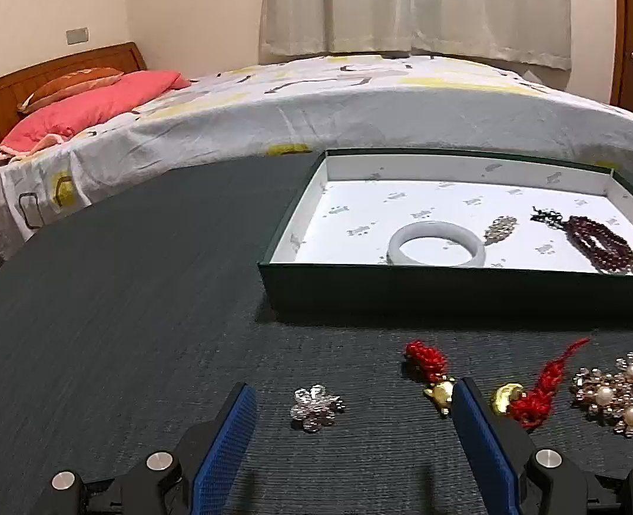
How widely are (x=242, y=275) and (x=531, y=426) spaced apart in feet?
0.68

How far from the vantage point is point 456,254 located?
24.3cm

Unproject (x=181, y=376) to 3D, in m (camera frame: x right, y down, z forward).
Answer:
(-0.077, 0.064, 0.183)

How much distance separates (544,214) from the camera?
0.27m

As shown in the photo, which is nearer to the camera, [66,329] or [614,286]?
[614,286]

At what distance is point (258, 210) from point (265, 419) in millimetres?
237

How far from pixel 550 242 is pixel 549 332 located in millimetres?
104

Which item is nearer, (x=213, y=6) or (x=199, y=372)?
(x=199, y=372)

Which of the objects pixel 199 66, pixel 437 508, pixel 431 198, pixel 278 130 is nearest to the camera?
pixel 437 508

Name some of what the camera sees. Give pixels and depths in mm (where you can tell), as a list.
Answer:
- small oval brooch [501,228]: 263 mm
- garnet bead bracelet [598,247]
- white jade bangle [436,251]
- dark table [114,315]: 239 mm
- green box [485,294]: 179 mm
- silver flower brooch [316,408]: 149 mm

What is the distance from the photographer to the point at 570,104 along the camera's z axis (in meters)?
0.46

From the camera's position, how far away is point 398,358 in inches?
6.94

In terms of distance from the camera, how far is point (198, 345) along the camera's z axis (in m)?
0.20

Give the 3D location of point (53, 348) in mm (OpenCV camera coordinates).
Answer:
(-204, 62, 216)

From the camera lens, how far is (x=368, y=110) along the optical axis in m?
0.54

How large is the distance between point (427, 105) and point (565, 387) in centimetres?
49.3

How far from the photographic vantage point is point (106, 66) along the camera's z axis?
1.56 metres

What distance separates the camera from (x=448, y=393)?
14.6 cm
